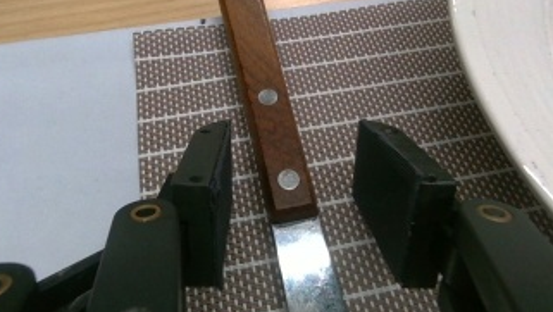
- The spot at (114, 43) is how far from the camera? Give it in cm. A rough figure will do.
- 14 cm
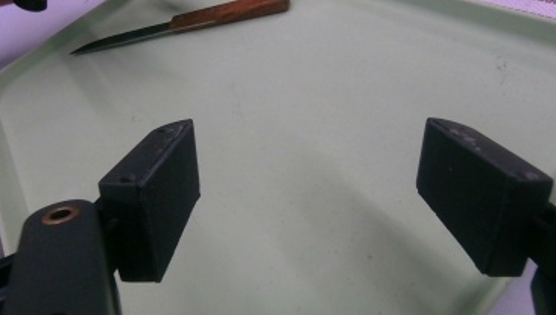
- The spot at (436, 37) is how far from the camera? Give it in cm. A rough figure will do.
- 18 cm
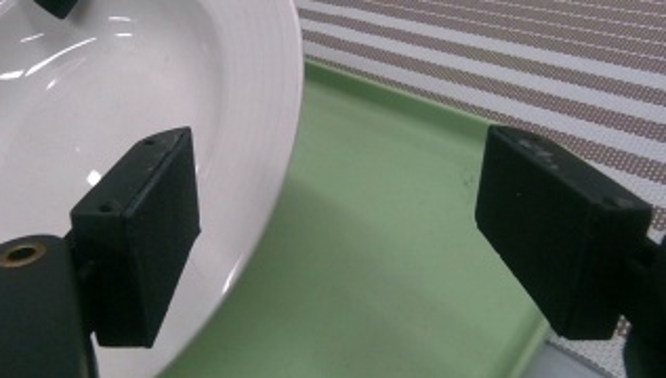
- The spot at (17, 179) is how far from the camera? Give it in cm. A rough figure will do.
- 18 cm
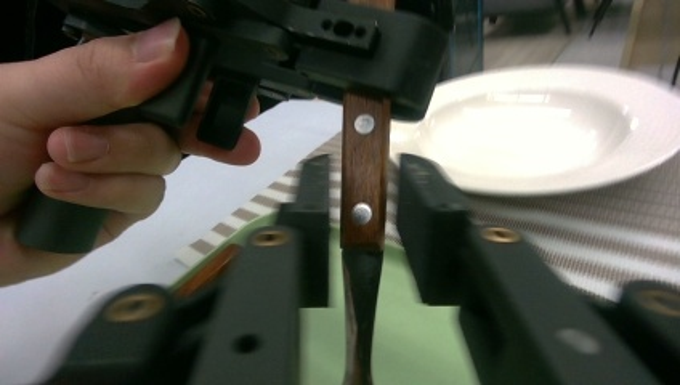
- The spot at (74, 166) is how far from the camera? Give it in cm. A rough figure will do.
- 12 cm
